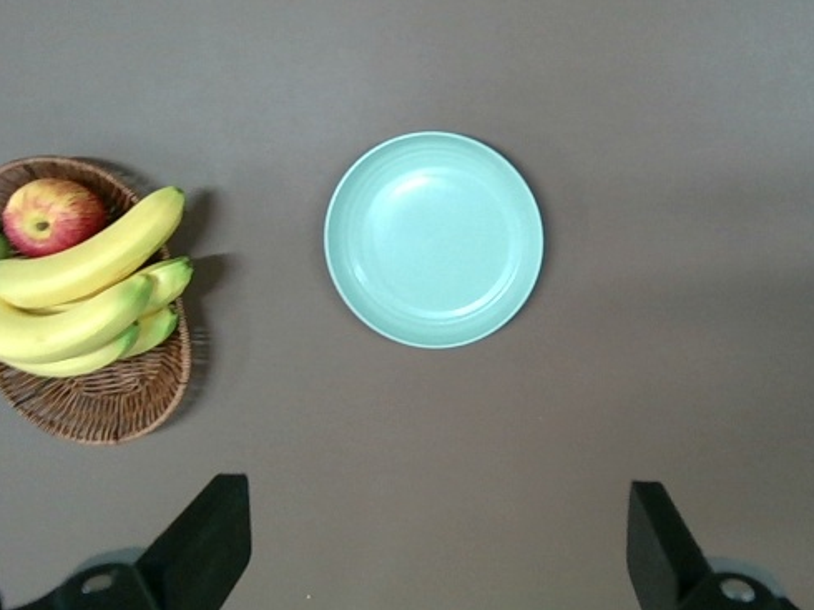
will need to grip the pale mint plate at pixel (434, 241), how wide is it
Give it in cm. about 20 centimetres
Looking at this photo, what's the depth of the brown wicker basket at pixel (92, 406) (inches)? about 25 inches
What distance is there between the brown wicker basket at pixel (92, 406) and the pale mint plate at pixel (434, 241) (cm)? about 39 centimetres
